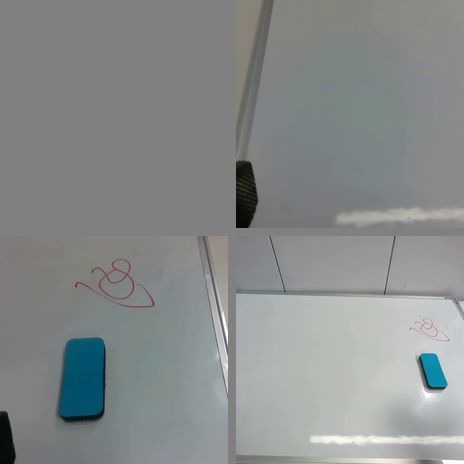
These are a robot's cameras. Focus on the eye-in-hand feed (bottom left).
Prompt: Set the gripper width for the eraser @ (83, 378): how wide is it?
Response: Probably around 6.0 centimeters.

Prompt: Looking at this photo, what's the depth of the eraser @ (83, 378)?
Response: 45.0 centimeters.

